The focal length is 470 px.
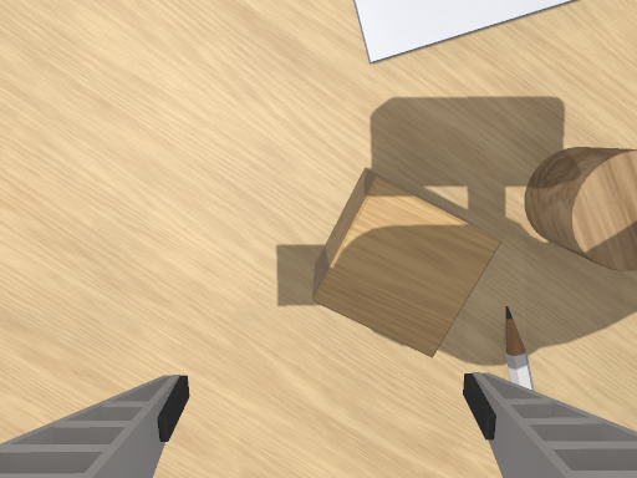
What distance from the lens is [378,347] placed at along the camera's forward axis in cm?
23.0

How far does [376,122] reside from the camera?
20.7cm

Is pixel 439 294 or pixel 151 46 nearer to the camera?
pixel 439 294

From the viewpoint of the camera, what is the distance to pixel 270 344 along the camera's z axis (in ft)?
0.755

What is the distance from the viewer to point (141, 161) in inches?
8.34

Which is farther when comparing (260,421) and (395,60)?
(260,421)

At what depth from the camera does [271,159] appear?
0.692 ft

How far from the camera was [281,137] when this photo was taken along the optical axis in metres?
0.209

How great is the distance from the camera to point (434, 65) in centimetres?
20.1

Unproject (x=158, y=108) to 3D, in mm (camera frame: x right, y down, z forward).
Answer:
(-70, -57, 207)

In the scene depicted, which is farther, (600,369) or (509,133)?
(600,369)

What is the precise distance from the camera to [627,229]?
17.2 cm

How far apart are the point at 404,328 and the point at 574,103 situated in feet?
0.410

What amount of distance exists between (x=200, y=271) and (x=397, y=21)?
0.459 feet

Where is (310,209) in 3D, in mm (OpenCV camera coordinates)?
(-4, -13, 216)

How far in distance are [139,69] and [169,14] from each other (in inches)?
1.03
